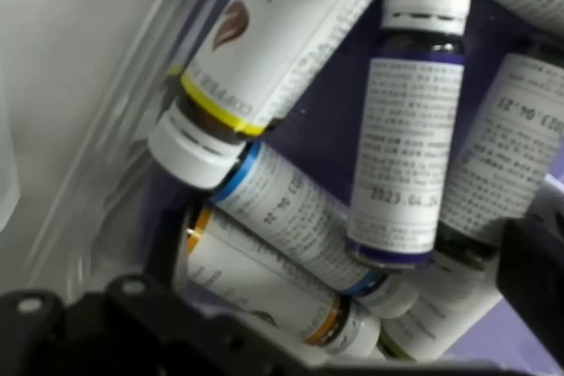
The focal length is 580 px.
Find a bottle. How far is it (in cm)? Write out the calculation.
Position in the image: (415, 71)
Endpoints: (364, 114), (453, 127)
Apparent size = sqrt((453 - 364)^2 + (127 - 114)^2) = 90 px
True size: about 2.3 cm
Depth = focal length * true size / apparent size = 580 * 2.3 / 90 = 14.8 cm
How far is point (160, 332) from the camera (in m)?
0.097
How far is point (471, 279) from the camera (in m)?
0.165
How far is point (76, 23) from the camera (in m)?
0.171
